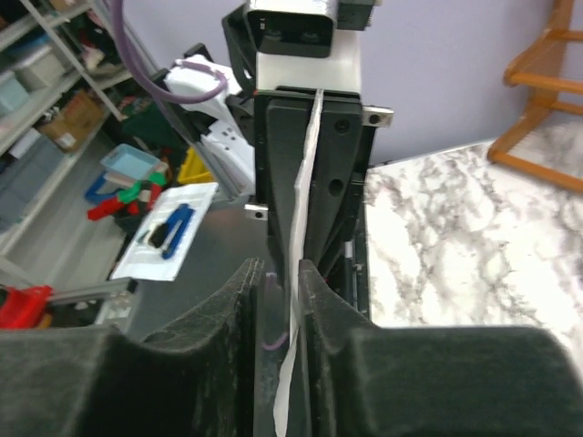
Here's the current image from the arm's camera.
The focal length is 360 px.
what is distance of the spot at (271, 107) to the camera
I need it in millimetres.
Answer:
roughly 184 mm
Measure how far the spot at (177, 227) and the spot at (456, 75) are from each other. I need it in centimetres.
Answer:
roughly 69 cm
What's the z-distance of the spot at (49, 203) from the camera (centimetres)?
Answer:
roughly 228 cm
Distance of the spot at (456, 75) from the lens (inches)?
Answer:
roughly 26 in
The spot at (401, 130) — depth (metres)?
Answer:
roughly 0.76 m
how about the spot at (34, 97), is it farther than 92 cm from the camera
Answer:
yes
